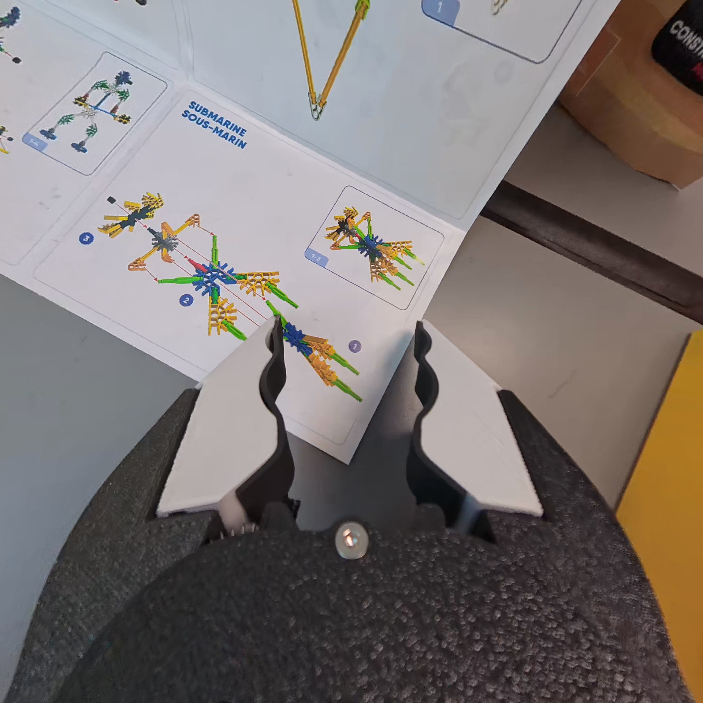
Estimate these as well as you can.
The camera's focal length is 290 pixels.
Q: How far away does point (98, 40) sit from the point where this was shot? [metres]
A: 0.176 m
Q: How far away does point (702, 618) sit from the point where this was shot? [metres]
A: 0.099 m
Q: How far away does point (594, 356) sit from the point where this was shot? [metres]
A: 0.169 m
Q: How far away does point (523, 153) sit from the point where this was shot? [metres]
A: 0.194 m
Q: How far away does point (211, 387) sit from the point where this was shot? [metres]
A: 0.091 m
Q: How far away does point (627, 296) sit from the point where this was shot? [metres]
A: 0.179 m
